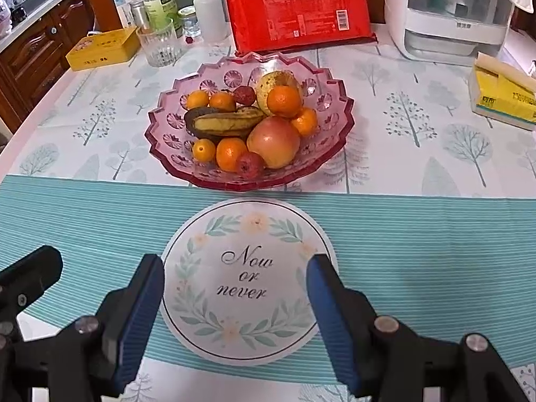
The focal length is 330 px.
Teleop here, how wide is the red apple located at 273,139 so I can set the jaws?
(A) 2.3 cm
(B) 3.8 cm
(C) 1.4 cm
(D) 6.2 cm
D

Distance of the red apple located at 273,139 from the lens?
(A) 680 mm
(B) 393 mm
B

